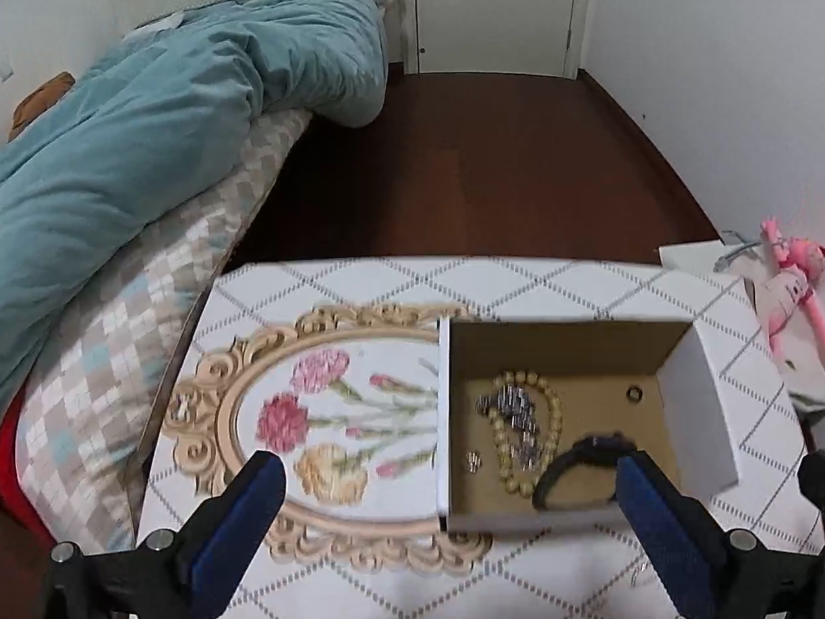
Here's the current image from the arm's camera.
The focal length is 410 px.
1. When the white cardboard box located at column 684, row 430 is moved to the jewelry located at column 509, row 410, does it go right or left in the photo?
left
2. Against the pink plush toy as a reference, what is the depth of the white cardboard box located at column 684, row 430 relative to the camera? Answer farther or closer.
closer
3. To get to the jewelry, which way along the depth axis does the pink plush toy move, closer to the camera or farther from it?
closer
